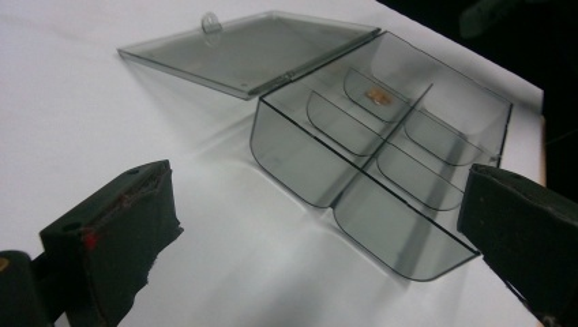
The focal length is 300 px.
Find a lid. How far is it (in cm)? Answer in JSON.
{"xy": [243, 56], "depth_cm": 25.6}
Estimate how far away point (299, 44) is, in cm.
30.0
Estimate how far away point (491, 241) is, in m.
0.08
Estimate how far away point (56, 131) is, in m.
0.16
